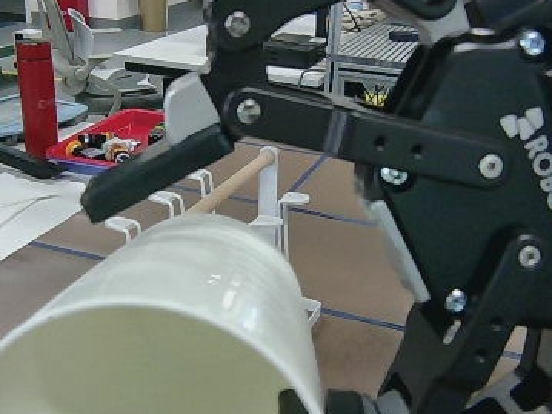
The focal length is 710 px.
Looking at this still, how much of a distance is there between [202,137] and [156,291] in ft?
0.117

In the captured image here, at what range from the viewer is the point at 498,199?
0.173 m

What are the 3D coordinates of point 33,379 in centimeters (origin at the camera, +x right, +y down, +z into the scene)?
(-6.0, 4.2, 17.7)

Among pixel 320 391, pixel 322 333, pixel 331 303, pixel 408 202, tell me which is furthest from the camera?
pixel 331 303

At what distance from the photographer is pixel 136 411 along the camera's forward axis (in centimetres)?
20.7

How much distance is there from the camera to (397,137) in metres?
0.161

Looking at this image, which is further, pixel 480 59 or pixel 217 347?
pixel 217 347

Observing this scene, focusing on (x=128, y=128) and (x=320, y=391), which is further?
(x=128, y=128)

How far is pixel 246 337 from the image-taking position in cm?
14.1

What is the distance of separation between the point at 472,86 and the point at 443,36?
14 millimetres

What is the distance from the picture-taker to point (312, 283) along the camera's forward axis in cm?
83.3

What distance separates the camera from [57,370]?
7.39 inches

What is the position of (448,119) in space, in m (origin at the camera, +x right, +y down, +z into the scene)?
(0.040, -0.021, 0.167)

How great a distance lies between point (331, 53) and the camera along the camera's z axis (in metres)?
2.007

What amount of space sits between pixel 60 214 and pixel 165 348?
3.208ft

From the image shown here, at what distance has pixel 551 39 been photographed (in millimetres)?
163

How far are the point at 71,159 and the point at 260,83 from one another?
118.2cm

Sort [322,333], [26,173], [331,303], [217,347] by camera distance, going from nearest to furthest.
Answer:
[217,347] < [322,333] < [331,303] < [26,173]

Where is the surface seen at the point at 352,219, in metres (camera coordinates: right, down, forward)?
(0.107, 0.017, 0.997)

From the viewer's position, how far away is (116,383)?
206 mm

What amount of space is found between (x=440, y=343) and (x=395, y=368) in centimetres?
2.3

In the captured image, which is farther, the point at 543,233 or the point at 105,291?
the point at 543,233

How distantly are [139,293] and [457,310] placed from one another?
0.080 meters
